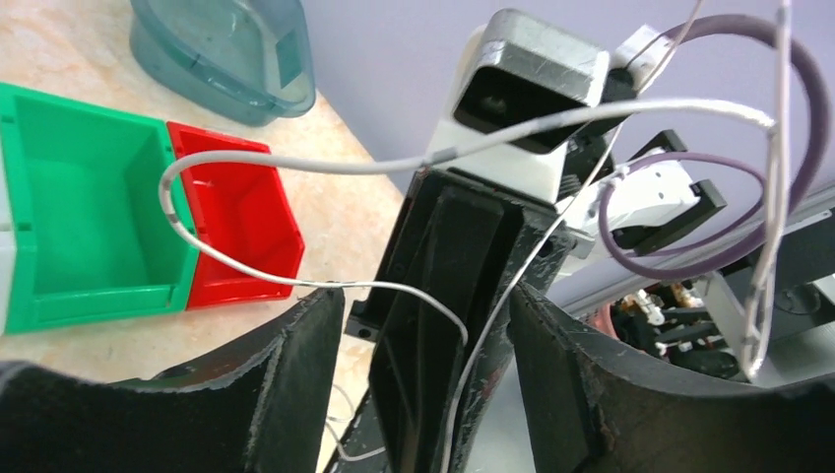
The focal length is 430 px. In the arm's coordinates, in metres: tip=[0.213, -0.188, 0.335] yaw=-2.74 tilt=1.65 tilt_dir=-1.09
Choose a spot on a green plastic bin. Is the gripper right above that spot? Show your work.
Green plastic bin: pixel (105, 263)
Where the gripper would land: (416, 297)
Error right in the picture: about -0.092 m
Error up in the picture: about 0.163 m
Picture right, in the arm's axes = (cos(yaw), sin(yaw)) = (cos(-2.74), sin(-2.74)) = (-0.920, -0.391)
Picture up, in the arm's axes = (-sin(yaw), cos(yaw)) = (0.391, -0.920)
Move = error right * picture right + error up * picture up = -0.092 * (-0.920, -0.391) + 0.163 * (0.391, -0.920) = (0.148, -0.114) m
Target = tip + move = (0.213, -0.188) + (0.148, -0.114) = (0.361, -0.302) m
Distance to move = sqrt(0.148^2 + (-0.114)^2) = 0.187 m
Lined up (within 0.02 m)? 0.187 >= 0.02, so no
